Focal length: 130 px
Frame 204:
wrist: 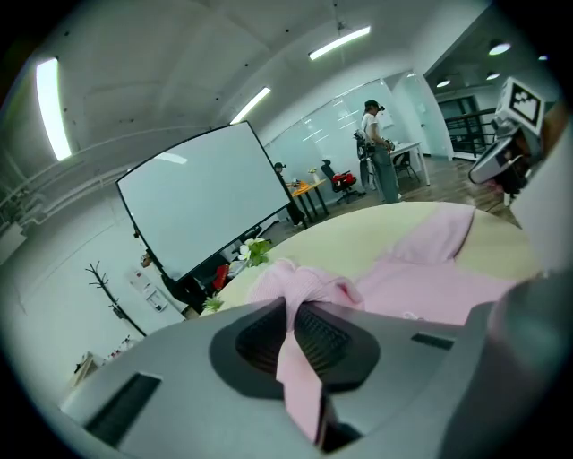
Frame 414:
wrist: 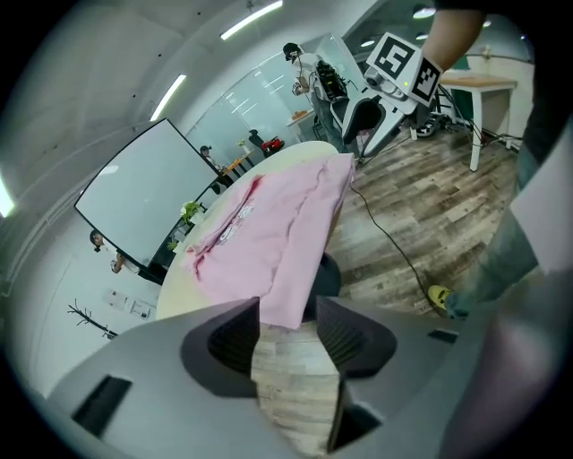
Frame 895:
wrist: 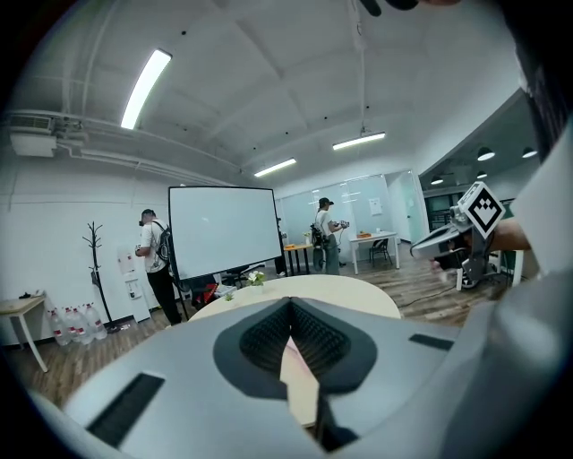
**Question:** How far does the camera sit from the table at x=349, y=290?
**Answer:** 65.3 cm

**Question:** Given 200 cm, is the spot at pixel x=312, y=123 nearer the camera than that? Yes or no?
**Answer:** no

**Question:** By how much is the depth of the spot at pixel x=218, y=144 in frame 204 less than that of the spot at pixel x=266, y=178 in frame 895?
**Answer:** 393.4 cm

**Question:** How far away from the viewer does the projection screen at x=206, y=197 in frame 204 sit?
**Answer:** 88.7 cm

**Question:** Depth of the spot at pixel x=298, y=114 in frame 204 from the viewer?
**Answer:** 281.9 cm

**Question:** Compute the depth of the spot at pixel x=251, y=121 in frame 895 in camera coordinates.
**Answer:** 255.9 cm

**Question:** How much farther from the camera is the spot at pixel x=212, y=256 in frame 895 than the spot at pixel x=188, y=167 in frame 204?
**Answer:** 39.9 cm

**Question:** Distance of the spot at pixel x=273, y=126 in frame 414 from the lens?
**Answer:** 295.4 cm

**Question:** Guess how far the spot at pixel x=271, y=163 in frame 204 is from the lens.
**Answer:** 114.7 cm

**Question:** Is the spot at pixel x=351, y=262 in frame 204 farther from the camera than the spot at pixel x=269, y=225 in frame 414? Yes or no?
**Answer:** yes

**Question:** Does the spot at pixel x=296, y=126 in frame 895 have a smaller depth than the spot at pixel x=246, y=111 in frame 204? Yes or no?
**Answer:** no

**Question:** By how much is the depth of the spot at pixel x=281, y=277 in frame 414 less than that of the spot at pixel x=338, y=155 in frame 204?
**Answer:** 280.4 cm

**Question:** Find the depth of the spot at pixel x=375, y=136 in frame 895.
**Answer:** 223.8 cm

